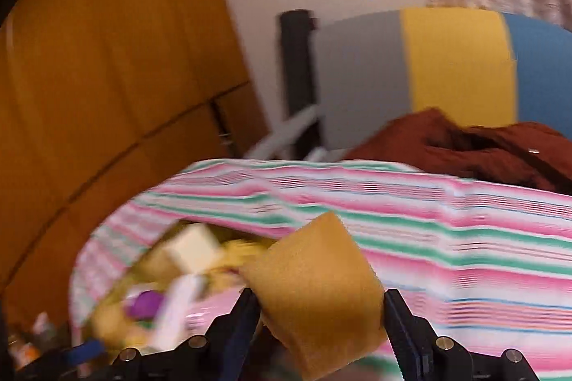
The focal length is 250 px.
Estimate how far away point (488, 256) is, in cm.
23.0
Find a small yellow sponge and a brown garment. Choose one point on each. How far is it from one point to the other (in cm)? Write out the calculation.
Small yellow sponge: at (320, 295), depth ≈ 10.4 cm
Brown garment: at (528, 153), depth ≈ 34.4 cm
Gap in the image plane ≈ 43.8 cm
Depth gap = 34.4 − 10.4 = 24.0 cm
Total distance = √(gap in the image plane² + depth gap²) = √(43.8² + 24.0²) = 49.9 cm
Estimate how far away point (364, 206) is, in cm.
34.6
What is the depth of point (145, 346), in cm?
20.4
